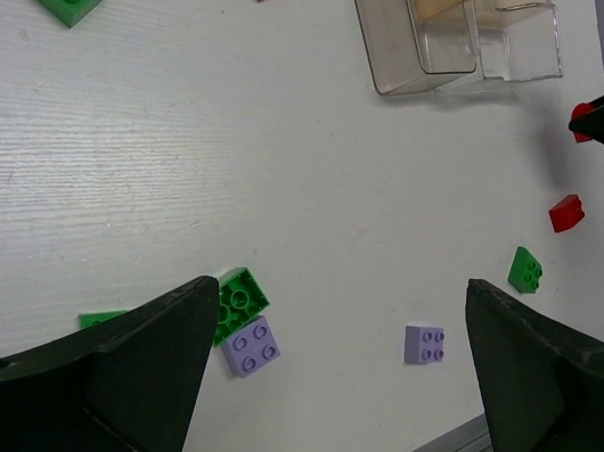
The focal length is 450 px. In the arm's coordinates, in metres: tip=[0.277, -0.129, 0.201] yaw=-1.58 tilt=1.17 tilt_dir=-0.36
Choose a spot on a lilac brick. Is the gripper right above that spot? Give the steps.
Lilac brick: pixel (249, 350)
Where the gripper would land: (170, 297)
Offset right in the image ≈ 0.048 m
Offset up in the image ≈ -0.035 m
Image right, in the arm's axes = (cos(yaw), sin(yaw)) = (cos(-1.58), sin(-1.58)) = (-0.009, -1.000)
Image up, in the arm's axes = (-sin(yaw), cos(yaw)) = (1.000, -0.009)
Move = offset right * image right + offset up * image up = 0.048 * (-0.009, -1.000) + (-0.035) * (1.000, -0.009) = (-0.035, -0.048) m
New position = tip + move = (0.277, -0.129) + (-0.035, -0.048) = (0.242, -0.177) m
Length of the move = sqrt((-0.035)^2 + (-0.048)^2) = 0.059 m
Lined up (within 0.02 m)? 0.059 >= 0.02, so no
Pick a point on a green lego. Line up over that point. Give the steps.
Green lego: pixel (525, 272)
Where the gripper would land: (170, 297)
Offset right in the image ≈ 0.387 m
Offset up in the image ≈ 0.035 m
Image right, in the arm's axes = (cos(yaw), sin(yaw)) = (cos(-1.58), sin(-1.58)) = (-0.009, -1.000)
Image up, in the arm's axes = (-sin(yaw), cos(yaw)) = (1.000, -0.009)
Move = offset right * image right + offset up * image up = 0.387 * (-0.009, -1.000) + 0.035 * (1.000, -0.009) = (0.032, -0.387) m
New position = tip + move = (0.277, -0.129) + (0.032, -0.387) = (0.309, -0.516) m
Length of the move = sqrt(0.032^2 + (-0.387)^2) = 0.388 m
Lined up before the move (within 0.02 m)? 0.388 >= 0.02, so no
